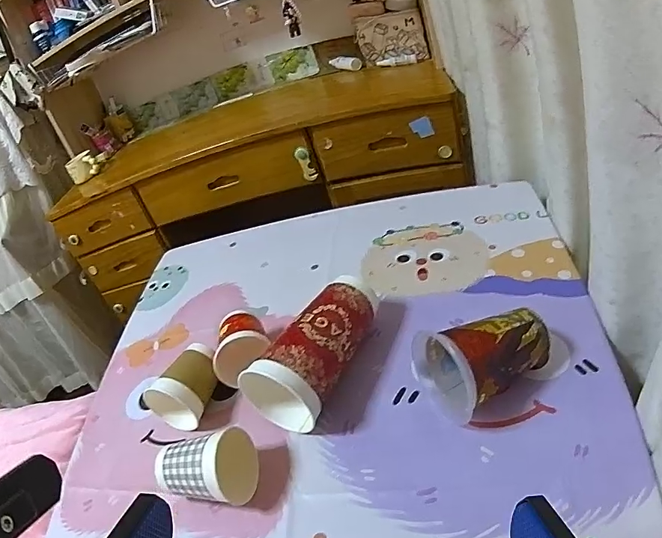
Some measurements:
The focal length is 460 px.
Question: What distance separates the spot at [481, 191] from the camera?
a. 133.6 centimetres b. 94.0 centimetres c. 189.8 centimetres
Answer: b

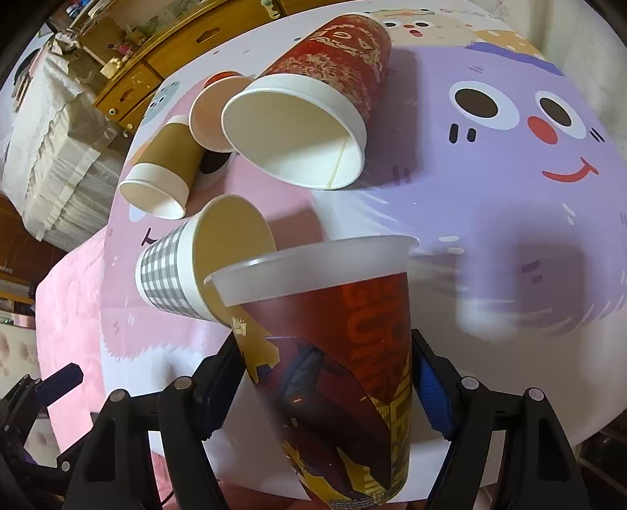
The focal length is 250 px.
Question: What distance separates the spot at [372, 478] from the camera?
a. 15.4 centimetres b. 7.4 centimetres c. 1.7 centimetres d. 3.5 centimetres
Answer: b

